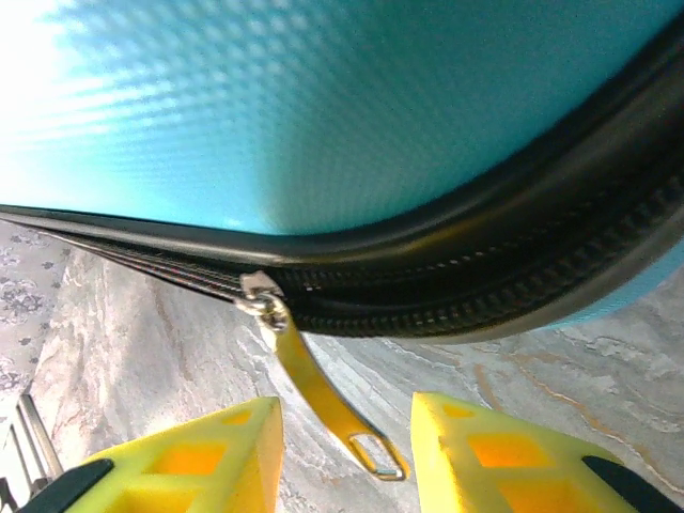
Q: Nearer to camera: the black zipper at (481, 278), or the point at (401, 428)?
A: The black zipper at (481, 278).
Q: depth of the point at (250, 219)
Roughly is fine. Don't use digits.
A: Six centimetres.
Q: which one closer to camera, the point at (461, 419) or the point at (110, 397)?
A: The point at (461, 419).
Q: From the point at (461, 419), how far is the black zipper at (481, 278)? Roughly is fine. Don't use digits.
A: Three centimetres.
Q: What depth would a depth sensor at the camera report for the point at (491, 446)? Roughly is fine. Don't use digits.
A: Seven centimetres.
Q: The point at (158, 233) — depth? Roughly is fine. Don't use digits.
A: Seven centimetres.
